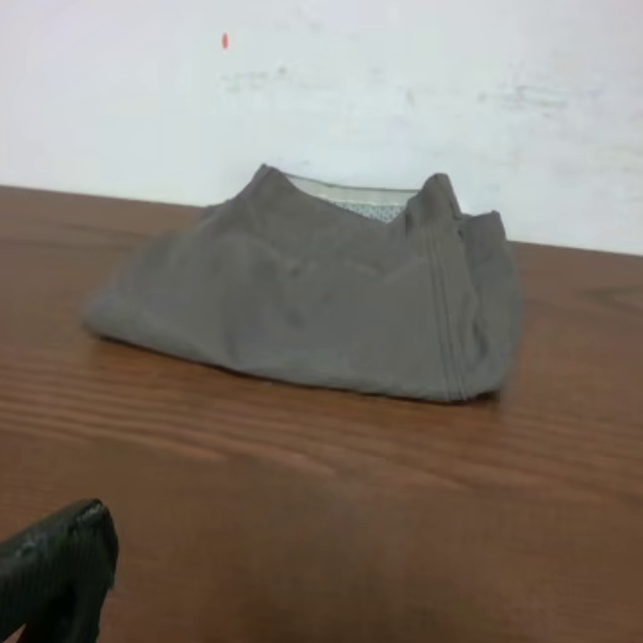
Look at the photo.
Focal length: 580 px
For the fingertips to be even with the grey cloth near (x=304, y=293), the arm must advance 13.3 in.
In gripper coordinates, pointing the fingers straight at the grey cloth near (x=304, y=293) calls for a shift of 2.6 in to the left and 4.1 in down.
